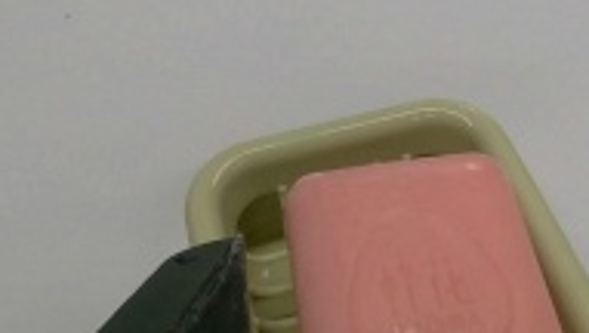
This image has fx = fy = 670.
(1) So how far away from us is the spot at (340,220) in this picture in centimetres?
Solution: 14.4
(2) So how far is the spot at (97,149) from the spot at (513,208) in centimetres?
Solution: 13.7
(3) I want to know how far the spot at (513,208) is from the camera. (Unit: centimetres)
Solution: 14.4
(4) Where along the depth axis is the spot at (57,331), counting from the camera in centimetres?
Solution: 18.6
